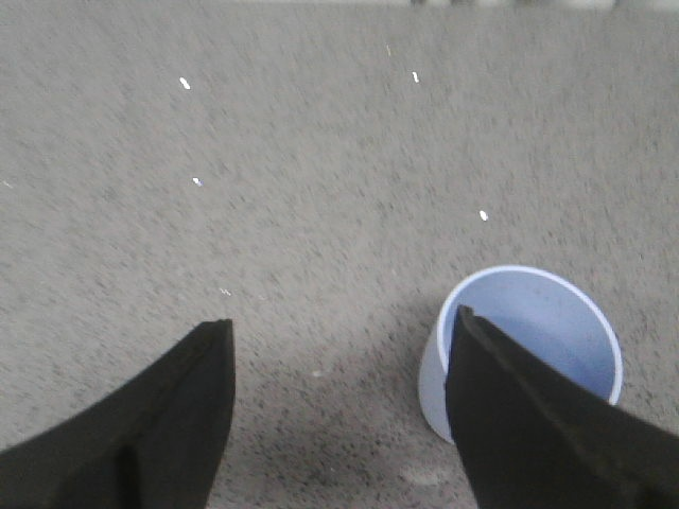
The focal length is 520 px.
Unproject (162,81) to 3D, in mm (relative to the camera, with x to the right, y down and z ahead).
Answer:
(-148, -125, 436)

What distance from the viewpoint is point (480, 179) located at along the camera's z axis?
1.326ft

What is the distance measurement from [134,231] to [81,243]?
0.112 ft

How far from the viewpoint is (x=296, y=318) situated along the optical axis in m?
0.336

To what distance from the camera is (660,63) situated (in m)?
0.490

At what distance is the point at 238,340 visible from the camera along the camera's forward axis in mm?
326

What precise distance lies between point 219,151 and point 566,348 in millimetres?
277

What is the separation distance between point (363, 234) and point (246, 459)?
6.42 inches

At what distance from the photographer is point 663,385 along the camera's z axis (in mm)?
328

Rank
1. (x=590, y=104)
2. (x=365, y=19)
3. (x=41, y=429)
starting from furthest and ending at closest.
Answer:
(x=365, y=19), (x=590, y=104), (x=41, y=429)

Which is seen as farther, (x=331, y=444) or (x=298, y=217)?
(x=298, y=217)

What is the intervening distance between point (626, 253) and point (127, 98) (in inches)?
15.76

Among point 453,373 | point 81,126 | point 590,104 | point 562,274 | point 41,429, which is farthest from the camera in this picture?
point 590,104

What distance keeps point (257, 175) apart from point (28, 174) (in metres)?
0.164

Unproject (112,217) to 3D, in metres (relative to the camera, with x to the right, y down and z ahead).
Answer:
(-0.159, -0.009, 0.365)

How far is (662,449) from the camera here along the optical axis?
6.7 centimetres

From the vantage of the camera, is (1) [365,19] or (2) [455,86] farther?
(1) [365,19]

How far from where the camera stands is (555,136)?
43.3cm

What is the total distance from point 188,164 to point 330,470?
0.774 feet

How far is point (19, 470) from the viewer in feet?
0.207

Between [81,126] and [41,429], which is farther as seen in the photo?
[81,126]

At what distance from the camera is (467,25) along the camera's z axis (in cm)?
50.1

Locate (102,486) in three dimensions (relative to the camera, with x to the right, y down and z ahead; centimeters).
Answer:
(-2.9, 3.1, 6.5)
